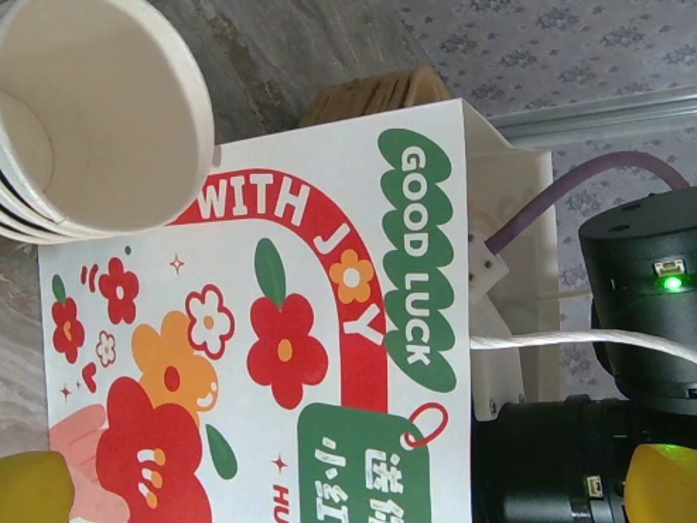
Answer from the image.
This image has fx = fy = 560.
From the camera's viewpoint, the farther of point column 495, row 113 and point column 53, row 16 is point column 495, row 113.
The range from the camera to point column 598, row 317 is 0.192m.
The estimated distance from point column 352, row 77 to point column 649, row 512 is 0.575m.
In camera coordinates, point column 513, row 140 has a depth of 0.908m.
